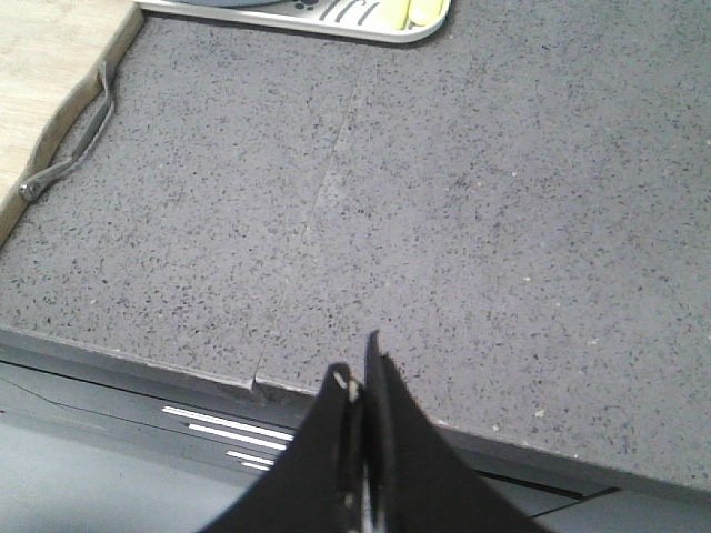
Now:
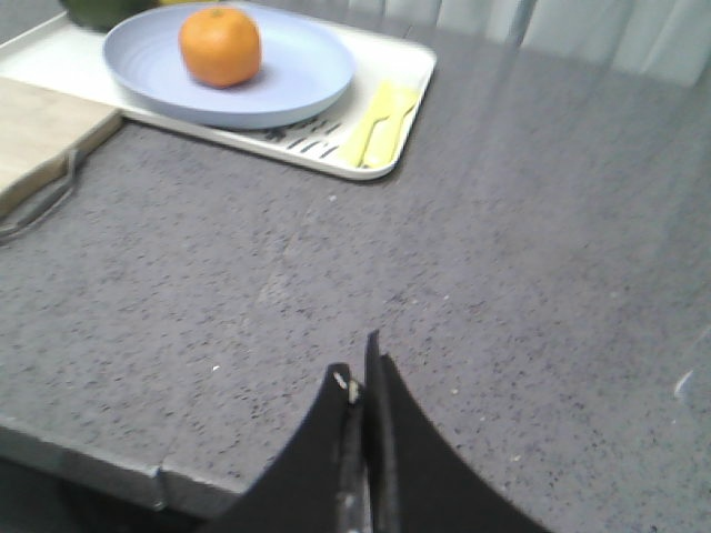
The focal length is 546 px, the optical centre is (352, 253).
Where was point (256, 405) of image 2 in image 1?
[330, 314]
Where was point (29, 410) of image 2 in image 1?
[128, 341]
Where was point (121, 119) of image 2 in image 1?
[142, 13]
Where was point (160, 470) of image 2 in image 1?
[255, 382]
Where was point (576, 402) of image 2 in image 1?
[660, 275]
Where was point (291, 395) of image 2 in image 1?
[362, 301]
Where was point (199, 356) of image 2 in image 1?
[269, 272]
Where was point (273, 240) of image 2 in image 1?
[322, 134]
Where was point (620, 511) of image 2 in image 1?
[704, 384]
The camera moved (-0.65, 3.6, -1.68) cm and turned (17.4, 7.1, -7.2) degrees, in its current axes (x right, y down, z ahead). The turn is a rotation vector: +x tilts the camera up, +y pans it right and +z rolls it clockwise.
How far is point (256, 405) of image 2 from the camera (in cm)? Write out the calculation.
In image 1: (330, 314)
Lens distortion: small
Corrected for the turn = (330, 314) rotated by (-17.4, -7.1, 7.2) degrees = (237, 487)
Parallax in y = 487 - 405 = 82 px
Pixels from centre = 487 - 253 = 234 px
Depth = (focal length * move down - pixels from centre * move ahead) / parallax = (546 * 3.6 - 234 * (-1.68)) / 82 = (1965.6 - (-393.12)) / 82 = 2358.72 / 82 = 28.8 cm
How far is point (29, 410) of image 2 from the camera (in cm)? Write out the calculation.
In image 1: (128, 341)
Lens distortion: small
Corrected for the turn = (128, 341) rotated by (-17.4, -7.1, 7.2) degrees = (-6, 498)
Parallax in y = 498 - 410 = 88 px
Pixels from centre = 498 - 253 = 245 px
Depth = (focal length * move down - pixels from centre * move ahead) / parallax = (546 * 3.6 - 245 * (-1.68)) / 88 = (1965.6 - (-411.6)) / 88 = 2377.2 / 88 = 27.0 cm
